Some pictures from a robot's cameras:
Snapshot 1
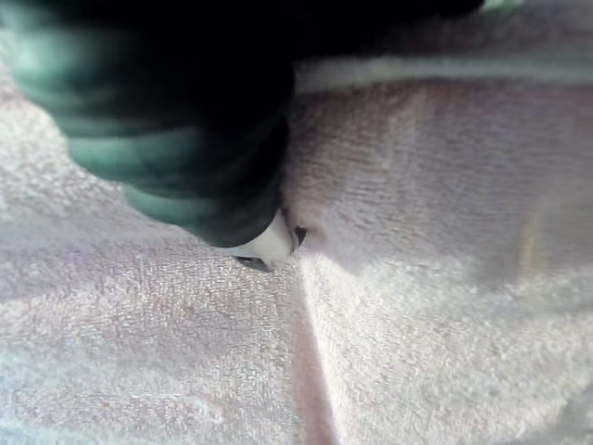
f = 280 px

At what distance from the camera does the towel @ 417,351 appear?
Depth: 4.3 inches.
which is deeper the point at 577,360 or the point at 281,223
That would be the point at 577,360.
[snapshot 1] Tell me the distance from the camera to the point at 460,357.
It's roughly 4.4 inches from the lens.
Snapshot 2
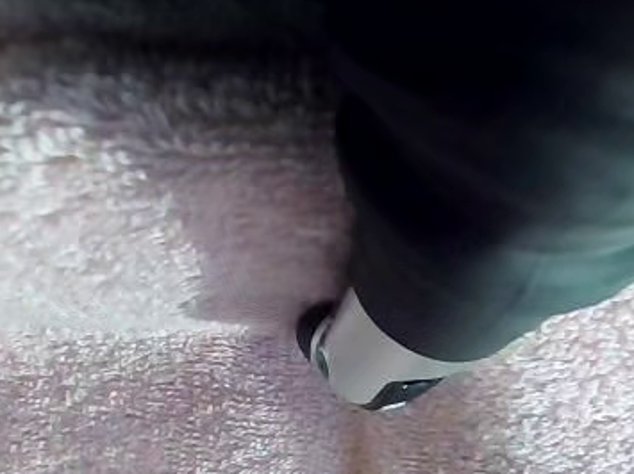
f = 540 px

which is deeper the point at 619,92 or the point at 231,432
The farther one is the point at 231,432.
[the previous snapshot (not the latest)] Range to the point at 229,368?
Its depth is about 4.8 inches.
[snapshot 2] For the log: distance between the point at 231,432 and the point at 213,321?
Around 1.1 inches, point to point.
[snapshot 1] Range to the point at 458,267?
Looks like 4.4 inches.
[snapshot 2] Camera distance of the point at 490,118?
It's 2.8 inches away.
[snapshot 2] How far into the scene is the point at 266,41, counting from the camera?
4.1 inches from the camera.
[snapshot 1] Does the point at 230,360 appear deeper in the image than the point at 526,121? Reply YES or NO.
YES
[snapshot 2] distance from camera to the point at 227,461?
The camera is 4.9 inches from the point at 227,461.
